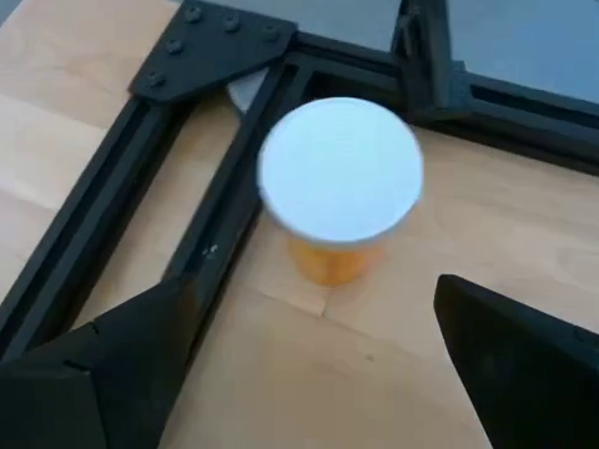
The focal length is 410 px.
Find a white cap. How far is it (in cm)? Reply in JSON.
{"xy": [341, 168], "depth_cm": 11.4}
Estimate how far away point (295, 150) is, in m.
0.12
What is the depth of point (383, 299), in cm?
16.5
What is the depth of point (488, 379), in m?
0.09
